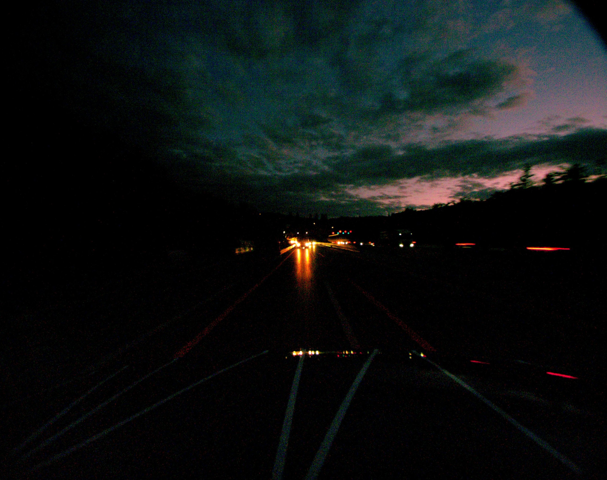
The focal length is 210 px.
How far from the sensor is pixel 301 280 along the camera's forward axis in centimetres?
909

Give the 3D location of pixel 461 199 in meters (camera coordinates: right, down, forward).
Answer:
(46.38, -12.73, 63.18)

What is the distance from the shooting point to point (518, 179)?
4619cm

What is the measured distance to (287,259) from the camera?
18862 millimetres

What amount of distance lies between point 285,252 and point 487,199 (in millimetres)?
60099

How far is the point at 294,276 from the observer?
10.0 m

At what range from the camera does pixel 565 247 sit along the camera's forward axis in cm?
1752

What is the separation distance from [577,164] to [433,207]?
3551 cm

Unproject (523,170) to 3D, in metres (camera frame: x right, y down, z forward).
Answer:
(45.39, -15.01, 44.31)

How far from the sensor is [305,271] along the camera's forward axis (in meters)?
11.8

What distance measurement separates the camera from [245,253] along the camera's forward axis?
30.5 meters

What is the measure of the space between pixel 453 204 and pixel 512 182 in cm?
2152

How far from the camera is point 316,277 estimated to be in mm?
9829

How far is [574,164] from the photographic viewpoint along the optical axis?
1454 inches

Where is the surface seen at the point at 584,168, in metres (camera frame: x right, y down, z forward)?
(44.91, -11.82, 34.16)
